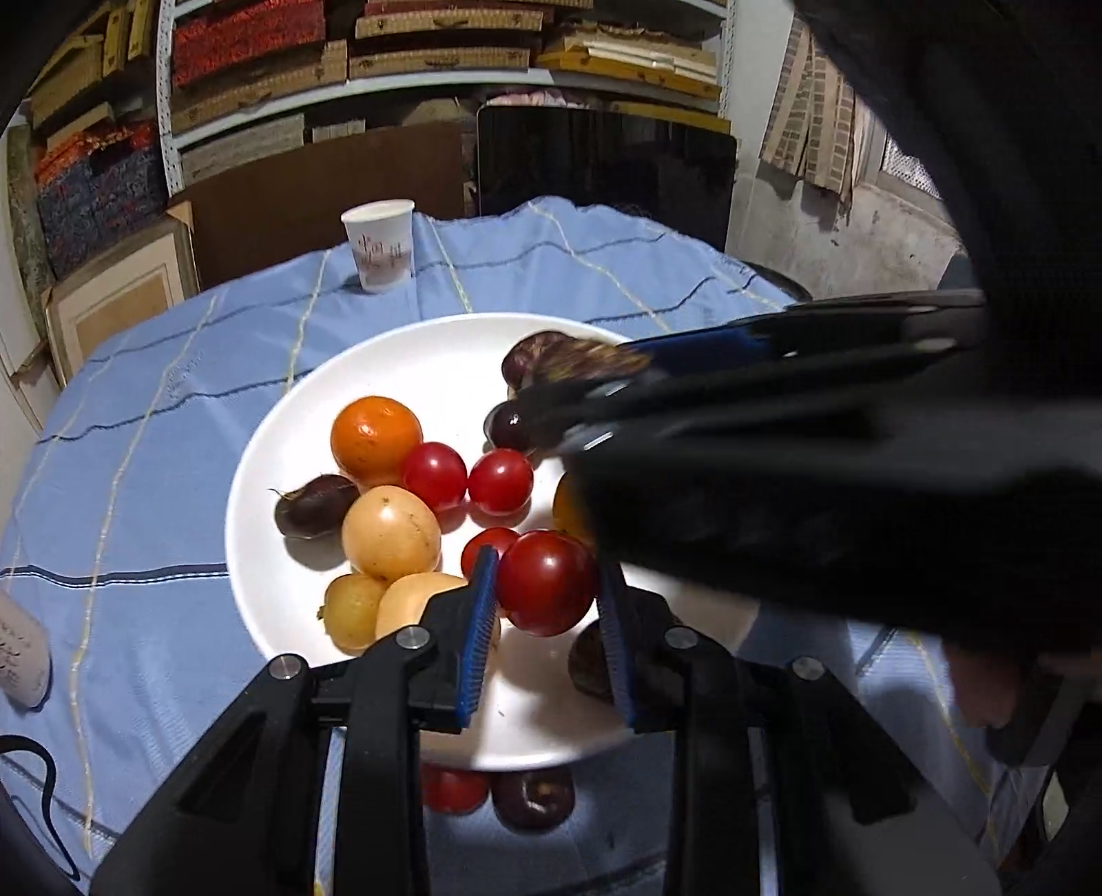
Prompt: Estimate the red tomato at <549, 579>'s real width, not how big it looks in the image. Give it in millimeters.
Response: 26

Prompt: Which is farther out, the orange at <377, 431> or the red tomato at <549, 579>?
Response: orange

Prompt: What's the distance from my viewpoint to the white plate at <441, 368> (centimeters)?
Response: 25.9

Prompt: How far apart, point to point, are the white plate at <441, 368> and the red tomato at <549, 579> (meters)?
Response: 0.192

